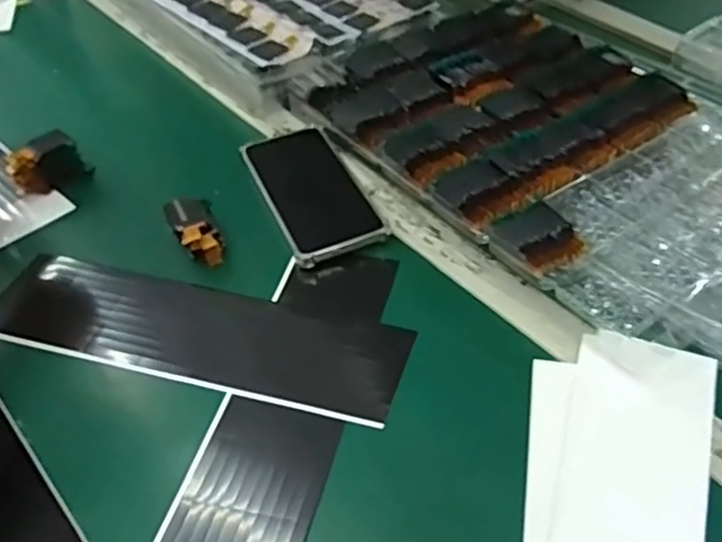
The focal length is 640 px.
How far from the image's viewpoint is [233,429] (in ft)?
1.657

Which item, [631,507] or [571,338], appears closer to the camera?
[631,507]

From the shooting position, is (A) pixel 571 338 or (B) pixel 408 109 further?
(B) pixel 408 109

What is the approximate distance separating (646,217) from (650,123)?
0.113 metres

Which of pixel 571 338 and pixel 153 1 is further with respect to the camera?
pixel 153 1

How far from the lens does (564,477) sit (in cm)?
37.0

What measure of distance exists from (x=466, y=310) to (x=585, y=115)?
236 millimetres

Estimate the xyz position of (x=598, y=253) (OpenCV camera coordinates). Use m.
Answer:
(0.184, -0.014, 0.480)

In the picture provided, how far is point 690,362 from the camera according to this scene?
0.414 meters

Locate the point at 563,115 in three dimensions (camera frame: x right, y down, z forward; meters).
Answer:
(0.187, -0.142, 0.587)

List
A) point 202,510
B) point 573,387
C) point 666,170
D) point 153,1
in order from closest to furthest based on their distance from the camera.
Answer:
1. point 573,387
2. point 202,510
3. point 666,170
4. point 153,1

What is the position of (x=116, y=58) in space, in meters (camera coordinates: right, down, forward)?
(-0.314, -0.274, 0.930)

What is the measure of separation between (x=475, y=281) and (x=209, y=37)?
0.405 m

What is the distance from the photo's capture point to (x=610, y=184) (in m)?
0.542

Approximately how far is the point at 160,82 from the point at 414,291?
1.798 feet

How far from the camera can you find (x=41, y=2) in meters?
0.962

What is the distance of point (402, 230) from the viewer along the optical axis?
541 millimetres

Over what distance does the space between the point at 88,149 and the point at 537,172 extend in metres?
0.669

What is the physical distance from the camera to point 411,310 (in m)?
0.487

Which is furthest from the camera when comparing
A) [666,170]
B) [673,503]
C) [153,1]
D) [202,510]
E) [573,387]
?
[153,1]

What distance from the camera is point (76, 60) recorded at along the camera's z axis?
37.72 inches

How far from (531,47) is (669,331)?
39.0 centimetres

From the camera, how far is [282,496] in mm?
510
